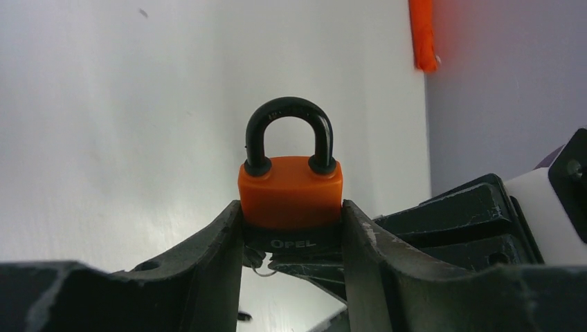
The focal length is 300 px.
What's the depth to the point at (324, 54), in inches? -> Roughly 19.0 inches.
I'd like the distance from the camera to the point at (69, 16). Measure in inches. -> Roughly 10.7 inches.
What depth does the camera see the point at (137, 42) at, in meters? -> Roughly 0.307 meters.
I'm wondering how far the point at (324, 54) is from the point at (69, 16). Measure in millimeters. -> Roughly 331 millimeters.
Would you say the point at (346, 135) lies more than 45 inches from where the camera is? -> No.
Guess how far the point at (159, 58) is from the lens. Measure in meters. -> Roughly 0.322 meters.
